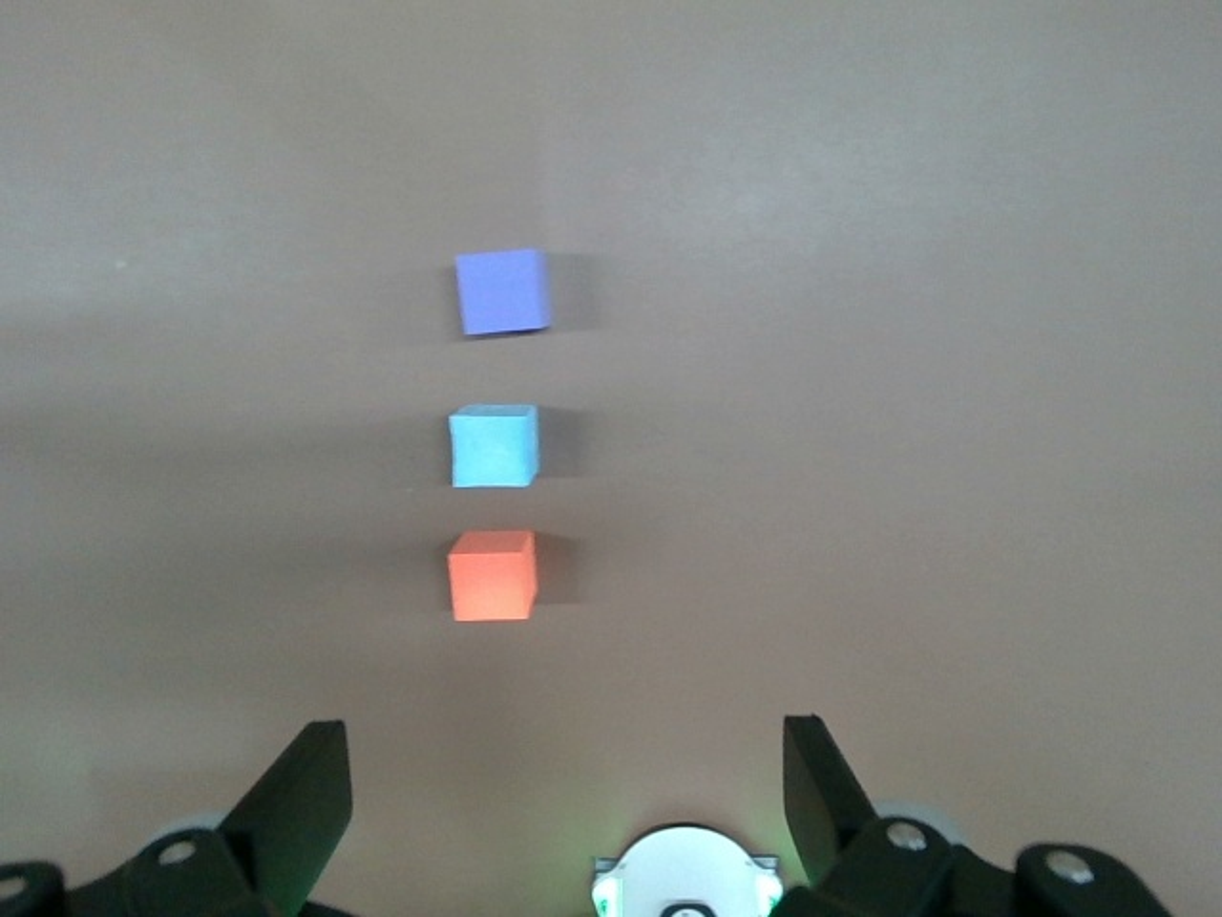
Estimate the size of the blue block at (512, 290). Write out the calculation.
Real span ≈ 6.7 cm
Edge pixels: (461, 295), (546, 288)
Span in the image = √((546 - 461)² + (295 - 288)²) = 85 px
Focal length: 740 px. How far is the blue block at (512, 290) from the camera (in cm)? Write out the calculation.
Depth = focal length × real span / span in the image = 740 × 6.7 / 85 = 58.3 cm
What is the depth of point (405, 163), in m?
0.602
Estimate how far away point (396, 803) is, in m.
0.756
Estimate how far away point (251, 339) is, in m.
0.645
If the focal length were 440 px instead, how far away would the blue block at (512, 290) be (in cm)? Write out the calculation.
Depth = focal length × real span / span in the image = 440 × 6.7 / 85 = 34.7 cm
